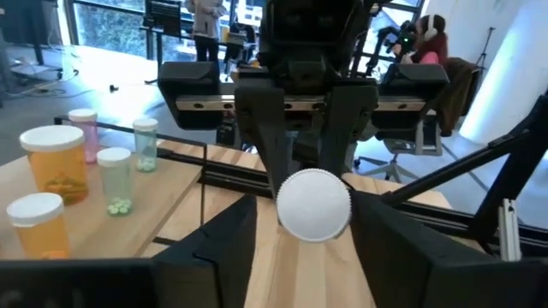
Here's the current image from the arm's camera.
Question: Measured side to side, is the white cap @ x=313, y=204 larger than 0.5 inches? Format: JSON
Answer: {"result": true}

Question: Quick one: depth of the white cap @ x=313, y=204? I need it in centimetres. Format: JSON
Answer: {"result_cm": 10.2}

